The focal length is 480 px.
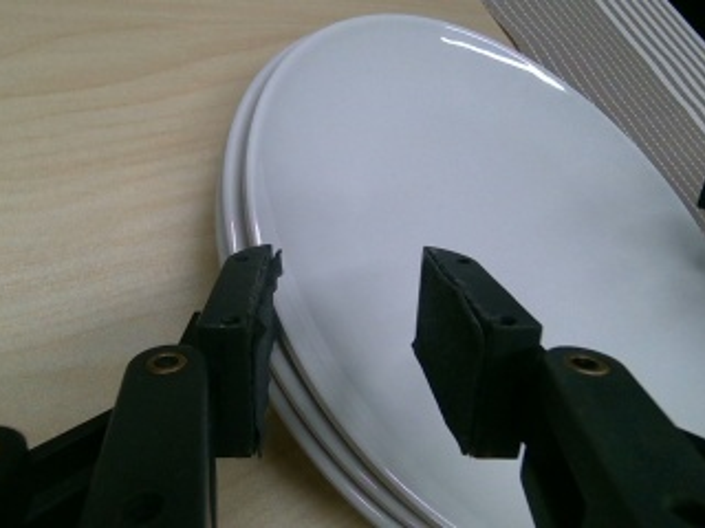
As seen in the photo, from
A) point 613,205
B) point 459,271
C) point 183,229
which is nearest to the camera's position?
point 459,271

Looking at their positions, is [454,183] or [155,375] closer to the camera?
[155,375]

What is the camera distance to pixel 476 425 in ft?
0.254

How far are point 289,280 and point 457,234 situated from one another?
0.296ft

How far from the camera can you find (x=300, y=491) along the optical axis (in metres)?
0.123

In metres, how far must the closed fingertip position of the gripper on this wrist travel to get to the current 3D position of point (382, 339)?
0.027

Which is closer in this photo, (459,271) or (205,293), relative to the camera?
(459,271)

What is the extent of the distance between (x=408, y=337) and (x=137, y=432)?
0.098 metres

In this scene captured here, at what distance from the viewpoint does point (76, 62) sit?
148 mm

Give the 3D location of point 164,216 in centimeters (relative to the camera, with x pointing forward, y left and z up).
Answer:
(13.9, 5.7, 1.4)

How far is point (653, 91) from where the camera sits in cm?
35.9

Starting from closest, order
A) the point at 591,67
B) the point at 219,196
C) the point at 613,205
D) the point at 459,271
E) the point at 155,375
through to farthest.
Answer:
the point at 155,375
the point at 459,271
the point at 219,196
the point at 613,205
the point at 591,67

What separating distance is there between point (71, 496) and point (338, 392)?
52 mm

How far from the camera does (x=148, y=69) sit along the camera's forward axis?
0.529ft

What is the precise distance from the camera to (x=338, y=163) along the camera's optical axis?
0.163m

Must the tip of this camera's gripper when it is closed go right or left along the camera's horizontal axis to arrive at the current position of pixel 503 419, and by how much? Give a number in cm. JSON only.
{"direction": "right", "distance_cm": 2.5}

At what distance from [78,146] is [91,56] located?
3.9 cm

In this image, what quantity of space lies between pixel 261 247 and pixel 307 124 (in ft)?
0.229

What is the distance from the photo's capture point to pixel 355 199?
0.536ft

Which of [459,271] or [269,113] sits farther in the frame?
[269,113]

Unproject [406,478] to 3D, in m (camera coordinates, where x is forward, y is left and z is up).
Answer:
(0.097, -0.011, -0.043)

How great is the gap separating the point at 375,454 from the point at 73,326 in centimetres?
8.0

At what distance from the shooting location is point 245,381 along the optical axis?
0.237 feet

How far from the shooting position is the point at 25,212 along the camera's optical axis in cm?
12.1

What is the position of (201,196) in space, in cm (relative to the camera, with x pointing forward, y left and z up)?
(14.9, 4.8, 2.1)

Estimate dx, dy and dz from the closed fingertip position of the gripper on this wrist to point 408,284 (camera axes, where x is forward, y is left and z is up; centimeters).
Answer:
(4.6, -1.9, 0.1)

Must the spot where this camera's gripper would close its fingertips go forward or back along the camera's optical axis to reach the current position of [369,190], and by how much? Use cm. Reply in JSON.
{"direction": "forward", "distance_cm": 5.4}
